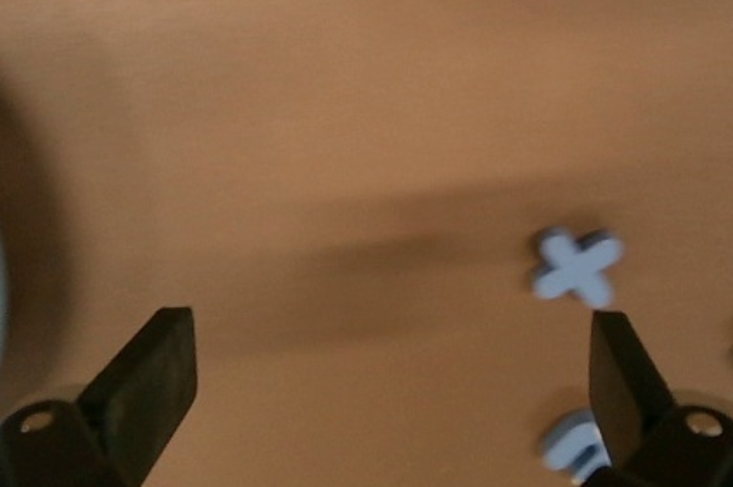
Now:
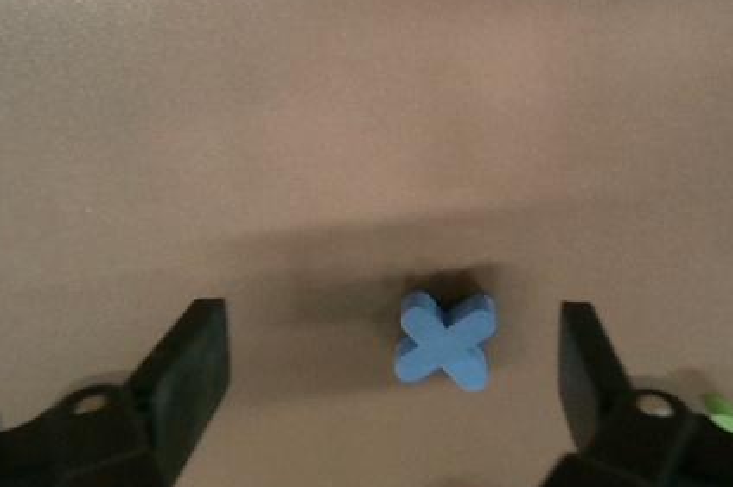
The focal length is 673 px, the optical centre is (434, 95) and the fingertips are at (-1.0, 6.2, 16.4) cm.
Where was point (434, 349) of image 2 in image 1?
[569, 270]
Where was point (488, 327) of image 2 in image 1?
[613, 253]
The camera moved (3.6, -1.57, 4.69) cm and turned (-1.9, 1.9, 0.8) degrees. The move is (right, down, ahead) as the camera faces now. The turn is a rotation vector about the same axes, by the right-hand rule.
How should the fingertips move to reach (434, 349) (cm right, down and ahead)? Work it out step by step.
Same point in image 1: (569, 270)
Lens distortion: small
Without the rotation = (569, 270) rotated by (1.9, -1.9, -0.8) degrees = (547, 244)
Parallax in x = 547 - 434 = 113 px
Pixels from centre = 547 - 434 = 113 px
Depth = (focal length * move right - pixels from centre * move ahead) / parallax = (673 * 3.6 - 113 * 4.69) / 113 = (2422.8 - 529.97) / 113 = 1892.83 / 113 = 16.8 cm
Right of the camera = (x - centre x) * depth / focal length = (434 - 434) * 16.8 / 673 = 0.0 cm
Down from the camera = (y - centre y) * depth / focal length = (349 - 95) * 16.8 / 673 = 6.3 cm
Offset = (right, down, depth) - fingertips = (0.0, 6.3, 16.8) - (-1.0, 6.2, 16.4) = (1.0, 0.1, 0.4) cm
Would the fingertips close on that exact spot? yes
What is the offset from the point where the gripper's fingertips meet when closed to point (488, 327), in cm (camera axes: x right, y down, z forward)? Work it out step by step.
Same point in image 1: (613, 253)
Lens distortion: small
Without the rotation = (613, 253) rotated by (1.9, -1.9, -0.8) degrees = (590, 226)
Parallax in x = 590 - 488 = 102 px
Pixels from centre = 590 - 434 = 156 px
Depth = (focal length * move right - pixels from centre * move ahead) / parallax = (673 * 3.6 - 156 * 4.69) / 102 = (2422.8 - 731.64) / 102 = 1691.16 / 102 = 16.6 cm
Right of the camera = (x - centre x) * depth / focal length = (488 - 434) * 16.6 / 673 = 1.3 cm
Down from the camera = (y - centre y) * depth / focal length = (327 - 95) * 16.6 / 673 = 5.7 cm
Offset = (right, down, depth) - fingertips = (1.3, 5.7, 16.6) - (-1.0, 6.2, 16.4) = (2.3, -0.5, 0.2) cm
Would the fingertips close on that exact spot? maybe
